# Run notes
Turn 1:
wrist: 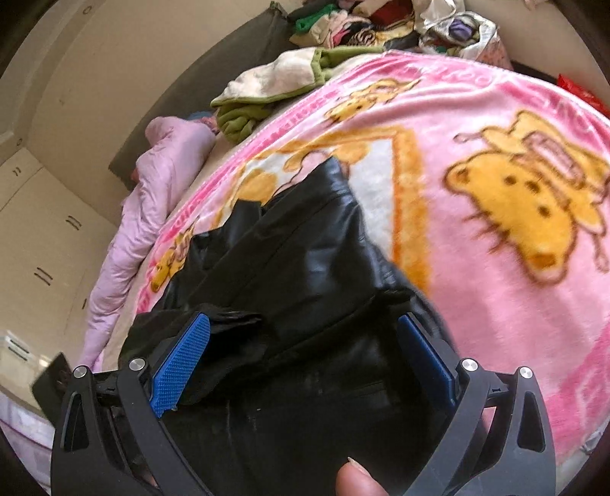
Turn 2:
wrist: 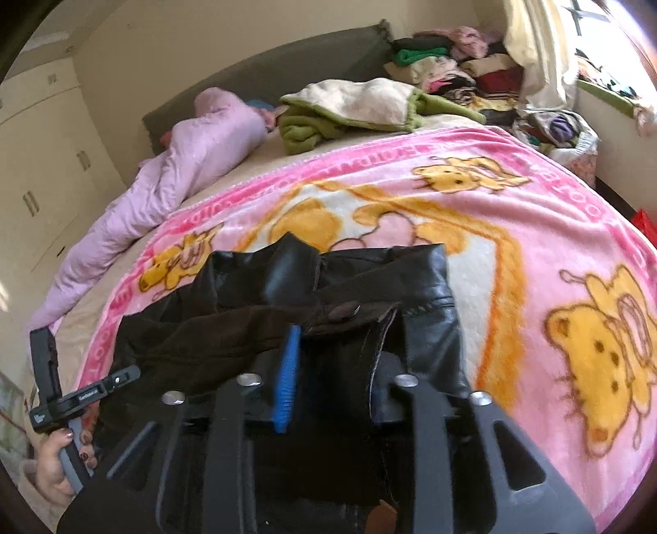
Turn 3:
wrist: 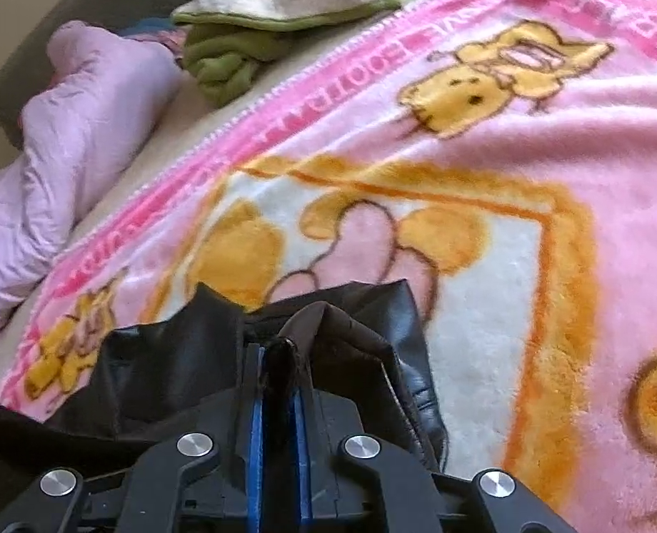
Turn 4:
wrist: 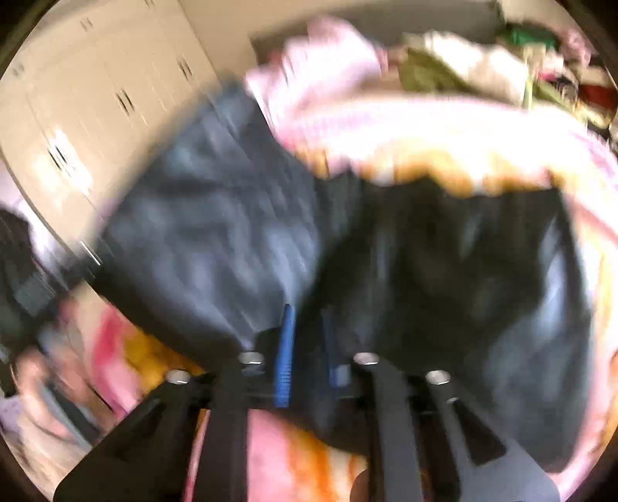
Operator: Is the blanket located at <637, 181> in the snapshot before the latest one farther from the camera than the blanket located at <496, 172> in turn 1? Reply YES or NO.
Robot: YES
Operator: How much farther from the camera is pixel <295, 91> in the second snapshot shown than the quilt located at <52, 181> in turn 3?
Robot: 703 mm
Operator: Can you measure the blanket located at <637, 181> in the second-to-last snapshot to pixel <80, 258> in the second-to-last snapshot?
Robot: ~737 mm
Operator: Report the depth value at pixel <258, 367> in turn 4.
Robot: ~76 mm
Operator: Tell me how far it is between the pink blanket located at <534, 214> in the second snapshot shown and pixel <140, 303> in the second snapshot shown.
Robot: ~673 mm
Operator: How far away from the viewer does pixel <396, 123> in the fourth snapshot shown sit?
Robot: ~425 mm
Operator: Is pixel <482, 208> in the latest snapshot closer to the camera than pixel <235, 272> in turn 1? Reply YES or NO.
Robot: YES
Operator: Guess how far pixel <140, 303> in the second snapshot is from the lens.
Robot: ~386 mm
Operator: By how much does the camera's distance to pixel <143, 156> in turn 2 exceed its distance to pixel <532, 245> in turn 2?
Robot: ~1619 mm
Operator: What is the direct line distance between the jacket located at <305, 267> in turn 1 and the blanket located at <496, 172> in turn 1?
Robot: ~212 mm
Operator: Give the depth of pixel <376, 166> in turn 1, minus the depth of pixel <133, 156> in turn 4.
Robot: -1274 mm
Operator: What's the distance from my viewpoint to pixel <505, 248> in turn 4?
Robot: ~138 mm
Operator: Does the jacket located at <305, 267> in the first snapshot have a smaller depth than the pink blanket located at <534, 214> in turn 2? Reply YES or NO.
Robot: YES
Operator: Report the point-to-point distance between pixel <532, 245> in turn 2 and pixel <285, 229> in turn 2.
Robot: ~362 mm
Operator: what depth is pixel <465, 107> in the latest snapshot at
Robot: ~417 mm
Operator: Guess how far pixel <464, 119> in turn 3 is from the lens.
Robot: ~347 mm
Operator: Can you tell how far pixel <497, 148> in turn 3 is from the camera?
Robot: ~299 mm
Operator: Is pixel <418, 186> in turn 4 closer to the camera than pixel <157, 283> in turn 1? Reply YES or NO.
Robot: YES
